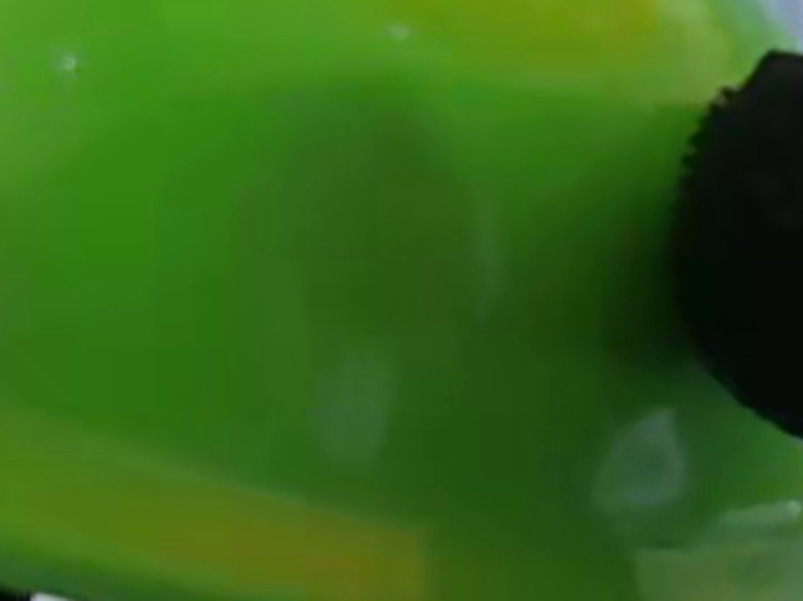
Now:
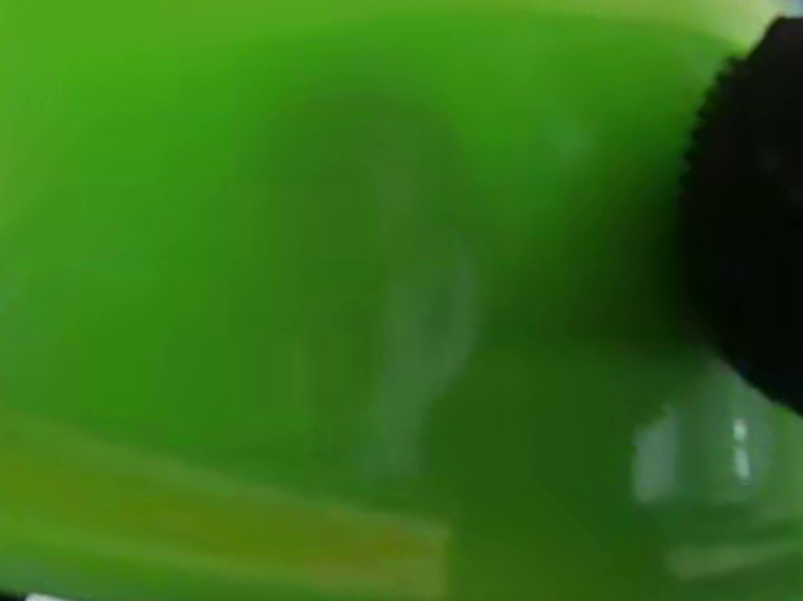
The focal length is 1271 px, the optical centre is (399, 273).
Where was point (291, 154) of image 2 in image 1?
moved
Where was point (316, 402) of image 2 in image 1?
moved
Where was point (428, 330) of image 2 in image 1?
moved
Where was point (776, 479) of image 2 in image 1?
moved
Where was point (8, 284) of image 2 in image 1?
moved
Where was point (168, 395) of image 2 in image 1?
moved
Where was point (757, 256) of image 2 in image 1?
on the gripper
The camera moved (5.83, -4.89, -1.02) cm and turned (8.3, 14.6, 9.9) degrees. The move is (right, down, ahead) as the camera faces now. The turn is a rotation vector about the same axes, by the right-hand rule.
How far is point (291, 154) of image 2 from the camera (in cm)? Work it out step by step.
In image 1: it moved, so can't triangulate
Depth: about 8.1 cm
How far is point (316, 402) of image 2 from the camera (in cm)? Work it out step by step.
In image 1: it moved, so can't triangulate
Depth: about 8.0 cm
